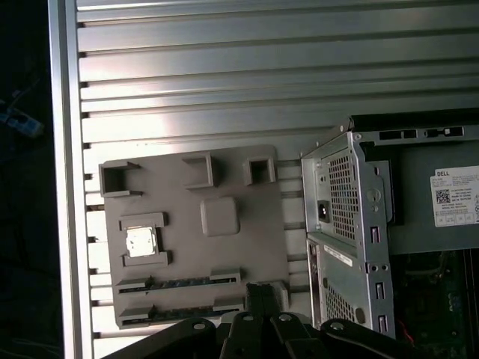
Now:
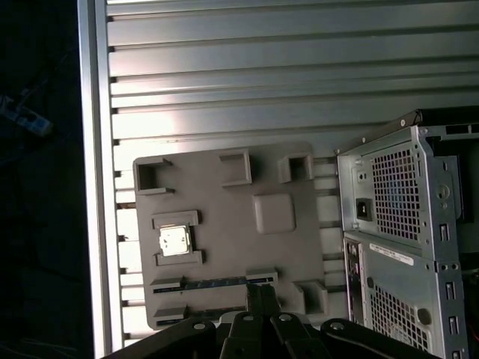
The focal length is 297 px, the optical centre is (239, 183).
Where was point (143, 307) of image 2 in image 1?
[111, 307]
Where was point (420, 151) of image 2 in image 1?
[353, 156]
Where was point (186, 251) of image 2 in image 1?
[152, 252]
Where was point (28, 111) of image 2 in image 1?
[19, 113]
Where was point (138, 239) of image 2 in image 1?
[107, 240]
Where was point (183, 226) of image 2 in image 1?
[149, 228]
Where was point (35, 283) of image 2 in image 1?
[26, 283]
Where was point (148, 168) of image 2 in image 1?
[116, 171]
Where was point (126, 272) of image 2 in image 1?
[96, 273]
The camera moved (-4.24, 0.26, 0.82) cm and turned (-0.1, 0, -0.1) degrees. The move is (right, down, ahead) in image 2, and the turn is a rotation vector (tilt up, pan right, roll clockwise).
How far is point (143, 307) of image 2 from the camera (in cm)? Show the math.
Match in image 1: (111, 307)
Lens distortion: small
With the camera's turn undone = (111, 307) rotated by (0.1, 0, 0.1) degrees = (111, 306)
Shift in x = 111 − 143 = -32 px
Pixels from centre = 111 − 239 = -128 px
Depth = (focal length × move right − pixels from centre × move ahead) / shift = (297 × (-4.24) − (-128) × 0.82) / (-32) = (-1259.28 − (-104.96)) / (-32) = -1154.32 / (-32) = 36.1 cm
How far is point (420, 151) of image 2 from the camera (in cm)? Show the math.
Match in image 1: (353, 156)
Lens distortion: small
With the camera's turn undone = (353, 156) rotated by (0.1, 0, 0.1) degrees = (353, 156)
Shift in x = 353 − 420 = -67 px
Pixels from centre = 353 − 239 = 114 px
Depth = (focal length × move right − pixels from centre × move ahead) / shift = (297 × (-4.24) − 114 × 0.82) / (-67) = (-1259.28 − 93.48) / (-67) = -1352.76 / (-67) = 20.2 cm
